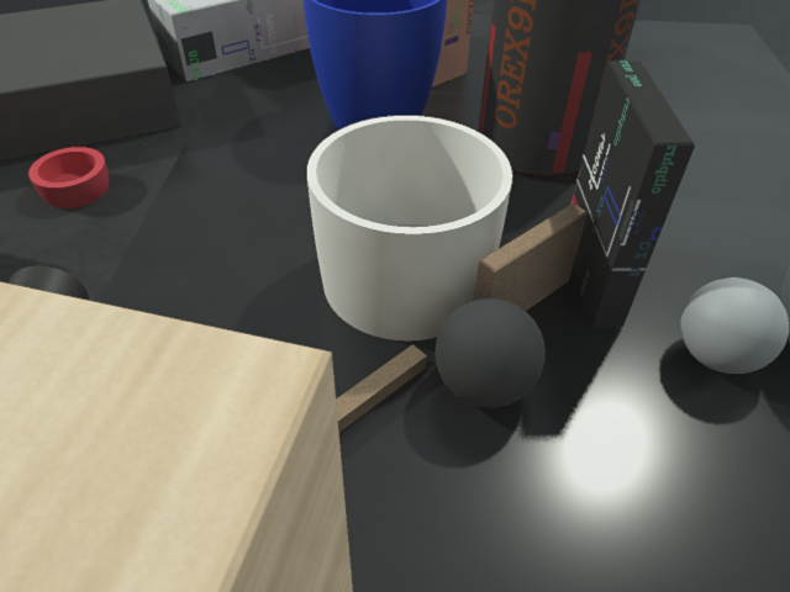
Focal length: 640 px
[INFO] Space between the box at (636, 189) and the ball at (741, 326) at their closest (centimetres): 2
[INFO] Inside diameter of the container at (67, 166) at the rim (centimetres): 3
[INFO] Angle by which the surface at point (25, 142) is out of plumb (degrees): 0
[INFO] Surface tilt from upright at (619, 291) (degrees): 0
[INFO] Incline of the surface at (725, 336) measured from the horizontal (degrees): 64
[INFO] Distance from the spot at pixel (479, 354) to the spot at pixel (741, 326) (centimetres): 10
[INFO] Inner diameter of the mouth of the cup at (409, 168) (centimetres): 8
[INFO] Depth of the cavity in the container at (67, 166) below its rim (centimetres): 1
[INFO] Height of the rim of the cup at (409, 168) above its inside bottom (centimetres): 6
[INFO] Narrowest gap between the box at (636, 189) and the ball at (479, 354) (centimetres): 4
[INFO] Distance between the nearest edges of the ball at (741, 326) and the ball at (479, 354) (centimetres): 6
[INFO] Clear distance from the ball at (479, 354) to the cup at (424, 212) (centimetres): 1
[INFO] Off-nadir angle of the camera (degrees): 45
